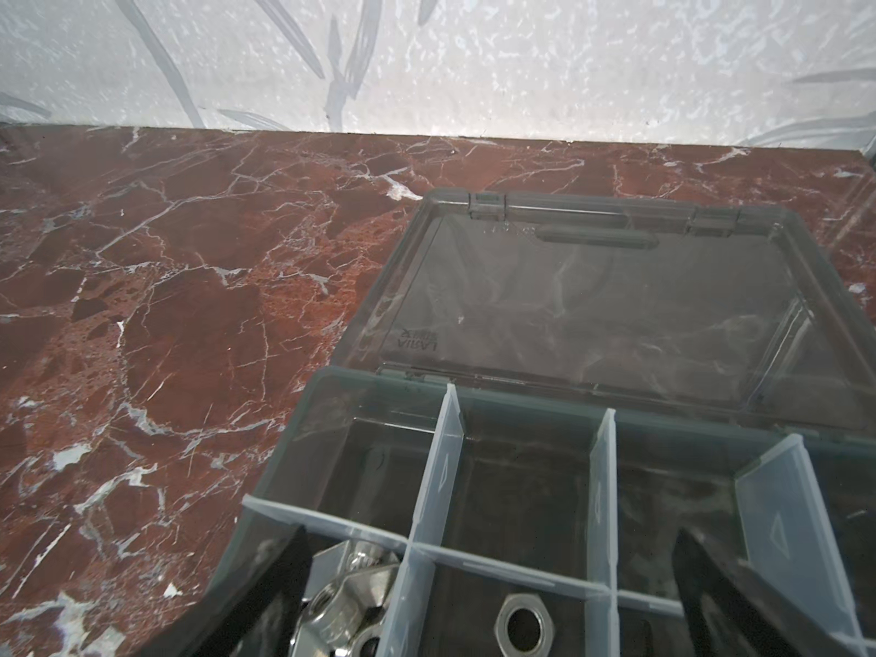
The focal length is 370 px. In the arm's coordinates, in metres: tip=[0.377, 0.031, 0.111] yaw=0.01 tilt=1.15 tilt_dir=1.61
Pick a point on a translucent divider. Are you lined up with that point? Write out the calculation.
Translucent divider: pixel (429, 514)
Spot straight below the gripper: (503, 588)
Offset right in the picture ≈ -0.028 m
Offset up in the picture ≈ 0.019 m
Picture right, in the arm's axes = (cos(yaw), sin(yaw)) = (cos(0.01), sin(0.01)) = (1.000, 0.010)
Picture up, in the arm's axes = (-sin(yaw), cos(yaw)) = (-0.010, 1.000)
Move = offset right × picture right + offset up × picture up = -0.028 × (1.000, 0.010) + 0.019 × (-0.010, 1.000) = (-0.028, 0.019) m
Goal = tip + move = (0.377, 0.031) + (-0.028, 0.019) = (0.349, 0.050) m
Distance to move = √((-0.028)² + 0.019²) = 0.034 m
Lined up (within 0.02 m)? 0.034 ≥ 0.02, so no
